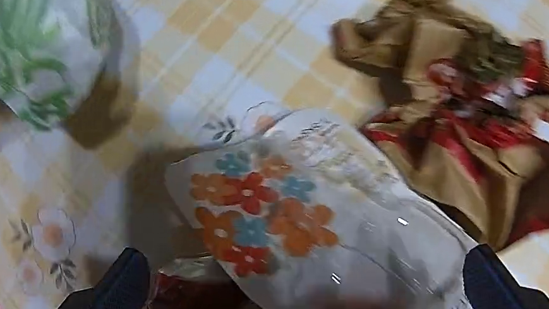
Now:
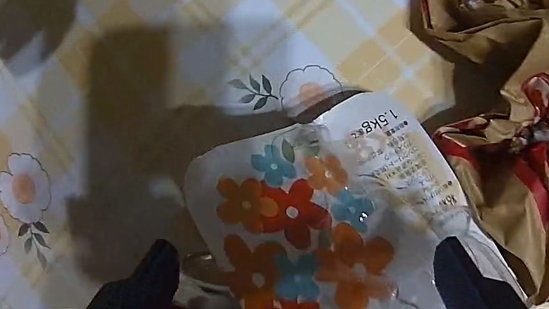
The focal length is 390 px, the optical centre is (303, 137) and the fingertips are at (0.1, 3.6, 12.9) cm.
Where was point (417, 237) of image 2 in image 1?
[355, 203]
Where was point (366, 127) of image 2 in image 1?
[304, 134]
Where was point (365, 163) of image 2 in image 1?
[307, 158]
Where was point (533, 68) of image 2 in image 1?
[426, 55]
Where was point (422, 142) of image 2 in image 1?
[352, 136]
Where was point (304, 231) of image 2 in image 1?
[256, 203]
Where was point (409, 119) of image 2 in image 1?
[339, 122]
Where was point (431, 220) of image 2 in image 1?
[368, 191]
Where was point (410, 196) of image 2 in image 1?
[348, 176]
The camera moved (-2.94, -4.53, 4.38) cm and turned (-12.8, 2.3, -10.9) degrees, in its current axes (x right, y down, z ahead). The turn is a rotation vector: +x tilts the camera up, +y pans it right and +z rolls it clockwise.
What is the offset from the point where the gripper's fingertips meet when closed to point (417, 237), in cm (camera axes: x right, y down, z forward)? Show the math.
In image 1: (355, 203)
Lens distortion: small
Corrected for the turn = (355, 203) rotated by (12.8, -2.3, 10.9) degrees = (334, 123)
Shift in y = 123 - 237 = -114 px
Pixels from centre = 123 - 137 = -14 px
Depth = (focal length × move down - pixels from centre × move ahead) / shift = (390 × (-4.53) - (-14) × 4.38) / (-114) = (-1766.7 - (-61.32)) / (-114) = -1705.38 / (-114) = 15.0 cm
Right of the camera ≈ 4.6 cm
Down from the camera ≈ 4.0 cm
From the fingertips = (right, down, depth) - fingertips = (4.6, 4.0, 15.0) - (0.1, 3.6, 12.9) = (4.5, 0.4, 2.1) cm
Is that point where the fingertips would close? no
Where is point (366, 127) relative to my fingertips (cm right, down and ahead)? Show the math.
In image 1: (304, 134)
Lens distortion: small
Corrected for the turn = (304, 134) rotated by (12.8, -2.3, 10.9) degrees = (297, 44)
Shift in y = 44 - 127 = -83 px
Pixels from centre = 44 - 137 = -93 px
Depth = (focal length × move down - pixels from centre × move ahead) / shift = (390 × (-4.53) - (-93) × 4.38) / (-83) = (-1766.7 - (-407.34)) / (-83) = -1359.36 / (-83) = 16.4 cm
Right of the camera = (x - centre x) × depth / focal length = (366 - 303) × 16.4 / 390 = 2.6 cm
Down from the camera = (y - centre y) × depth / focal length = (127 - 137) × 16.4 / 390 = -0.4 cm
From the fingertips = (right, down, depth) - fingertips = (2.6, -0.4, 16.4) - (0.1, 3.6, 12.9) = (2.5, -4.0, 3.5) cm
Is that point where the fingertips would close? no
